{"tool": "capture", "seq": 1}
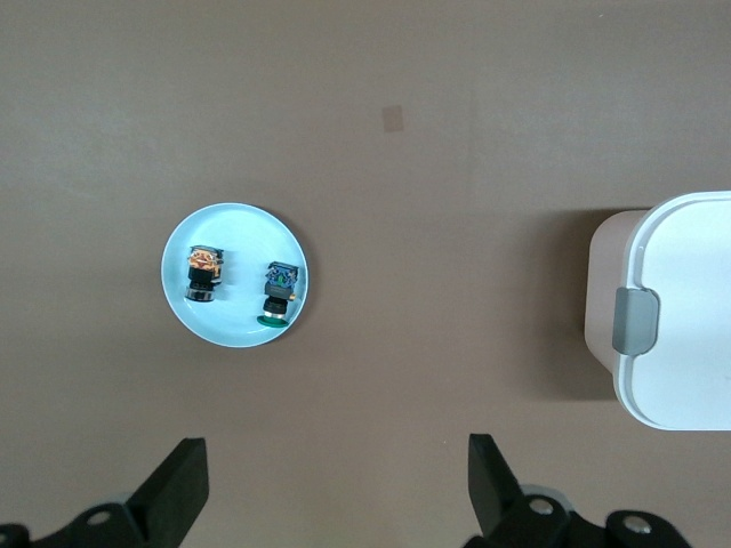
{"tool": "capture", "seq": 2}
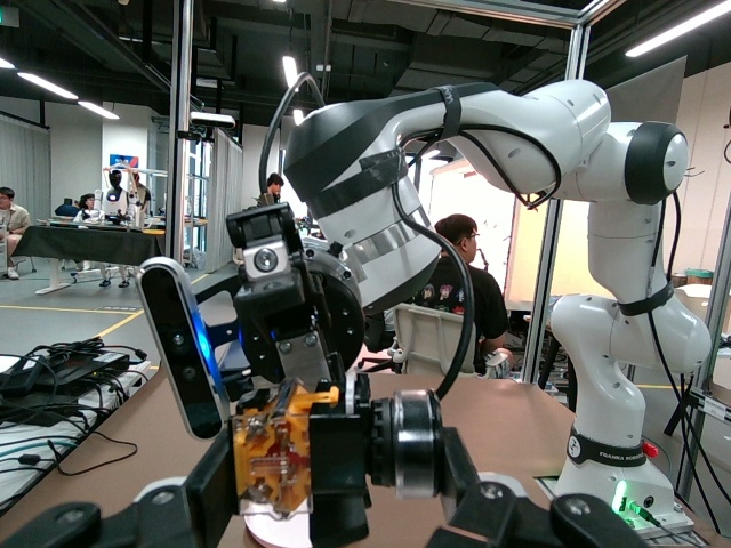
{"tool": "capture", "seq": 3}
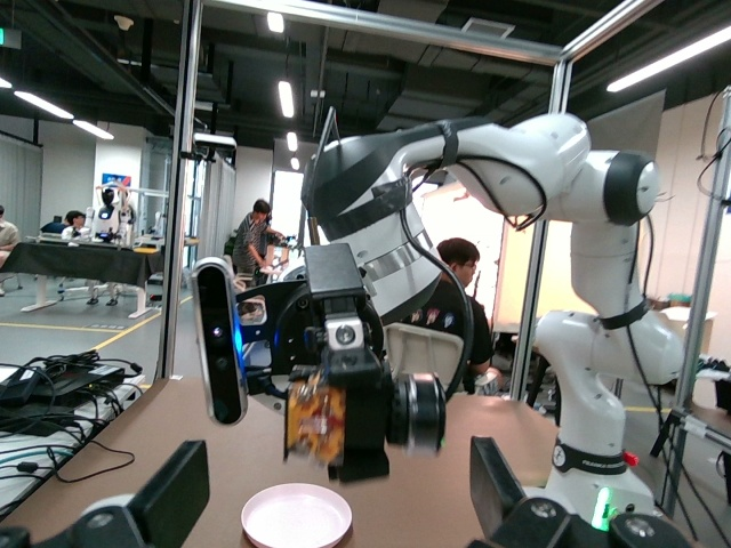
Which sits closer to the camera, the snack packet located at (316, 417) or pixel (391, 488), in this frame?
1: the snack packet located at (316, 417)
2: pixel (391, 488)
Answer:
1: the snack packet located at (316, 417)
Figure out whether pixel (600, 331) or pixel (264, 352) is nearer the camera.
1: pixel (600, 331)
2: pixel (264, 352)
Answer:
2: pixel (264, 352)
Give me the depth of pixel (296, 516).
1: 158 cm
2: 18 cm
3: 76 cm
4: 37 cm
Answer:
3: 76 cm
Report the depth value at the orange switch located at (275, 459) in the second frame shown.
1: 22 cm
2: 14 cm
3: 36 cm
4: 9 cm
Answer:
2: 14 cm
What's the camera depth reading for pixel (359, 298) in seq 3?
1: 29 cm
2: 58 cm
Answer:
1: 29 cm
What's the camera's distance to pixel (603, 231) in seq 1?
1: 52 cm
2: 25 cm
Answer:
1: 52 cm
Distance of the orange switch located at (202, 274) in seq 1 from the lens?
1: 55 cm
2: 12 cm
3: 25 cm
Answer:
1: 55 cm
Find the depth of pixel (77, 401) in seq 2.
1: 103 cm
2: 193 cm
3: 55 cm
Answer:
1: 103 cm
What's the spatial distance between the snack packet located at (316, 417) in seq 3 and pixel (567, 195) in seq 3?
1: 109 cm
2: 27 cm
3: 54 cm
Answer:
3: 54 cm
